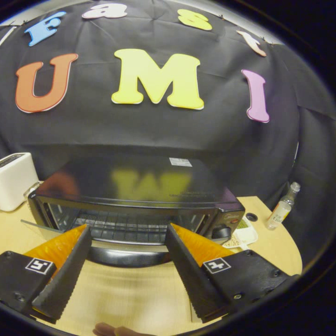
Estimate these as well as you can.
- Estimate how far from the lens the toaster oven at 134,196 is.
- 0.199 m.
- Tell me how far into the scene the spot at pixel 59,175 sits, measured from the camera.
- 0.214 m.
- Compute the depth of the spot at pixel 192,247 in camera coordinates.
- 0.104 m.
